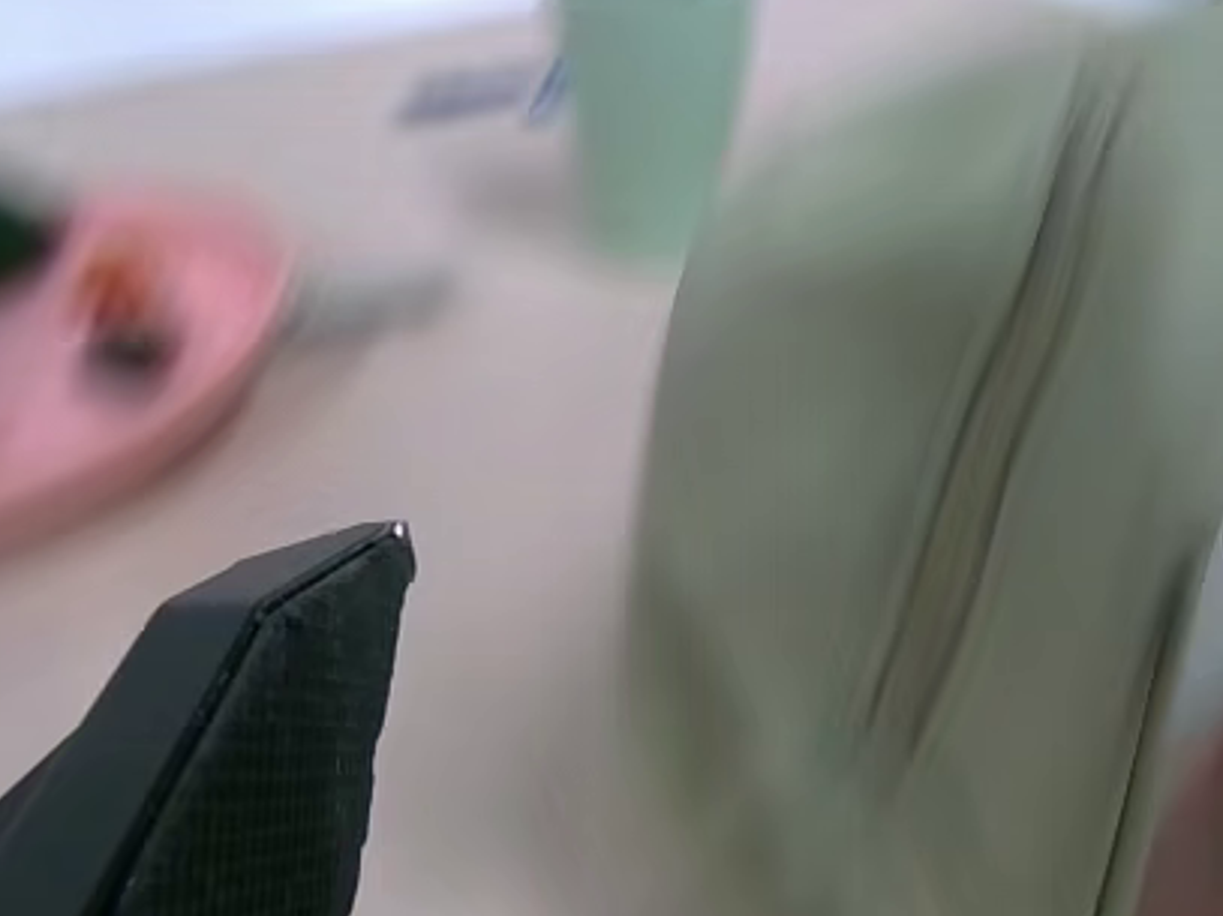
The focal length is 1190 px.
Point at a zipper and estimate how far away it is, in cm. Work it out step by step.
Location: (939, 629)
Edges: (885, 761), (1111, 83)
Apparent size = √((1111 − 885)² + (761 − 83)²) = 715 px
Physical size ≈ 8.1 cm
Distance = focal length × physical size ÷ apparent size = 1190 × 8.1 ÷ 715 = 13.5 cm
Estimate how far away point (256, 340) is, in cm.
33.5
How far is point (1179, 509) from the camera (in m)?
0.115
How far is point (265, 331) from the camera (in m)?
0.338
